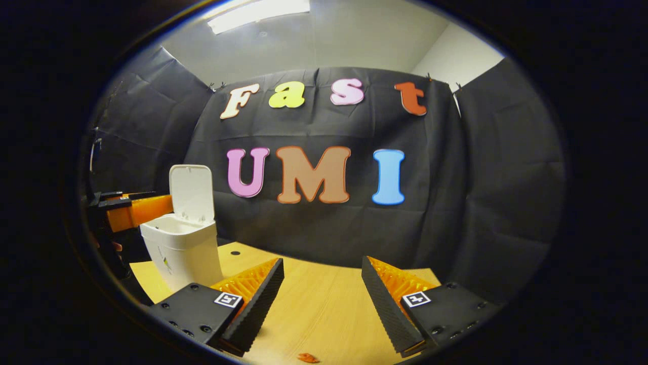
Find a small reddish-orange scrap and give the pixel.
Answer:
[306, 358]

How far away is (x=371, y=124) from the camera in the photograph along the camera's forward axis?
71.6 cm

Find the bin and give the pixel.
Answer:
(182, 254)

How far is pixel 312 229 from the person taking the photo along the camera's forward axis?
0.795m

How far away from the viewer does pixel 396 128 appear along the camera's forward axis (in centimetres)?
69.3

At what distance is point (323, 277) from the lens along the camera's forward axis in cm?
62.3

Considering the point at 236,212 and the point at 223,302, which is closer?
the point at 223,302

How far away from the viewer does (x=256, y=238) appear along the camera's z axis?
2.843 feet

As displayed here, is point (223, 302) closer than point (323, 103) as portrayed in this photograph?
Yes

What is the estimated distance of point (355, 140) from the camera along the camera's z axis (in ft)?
2.424

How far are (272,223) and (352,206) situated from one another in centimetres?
42.3

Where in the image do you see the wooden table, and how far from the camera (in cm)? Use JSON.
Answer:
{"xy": [314, 304], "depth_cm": 42.6}

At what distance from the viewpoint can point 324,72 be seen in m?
0.783

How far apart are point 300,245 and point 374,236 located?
14.54 inches

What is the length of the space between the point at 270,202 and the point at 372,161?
55.6cm

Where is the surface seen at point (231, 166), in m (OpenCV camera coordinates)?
(-0.486, -0.203, 0.826)

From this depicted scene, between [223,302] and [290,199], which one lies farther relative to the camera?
[290,199]

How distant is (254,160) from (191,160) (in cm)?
57.1

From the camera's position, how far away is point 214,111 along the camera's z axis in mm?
869

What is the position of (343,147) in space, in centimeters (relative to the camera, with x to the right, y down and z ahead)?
(12.3, -27.3, 75.0)
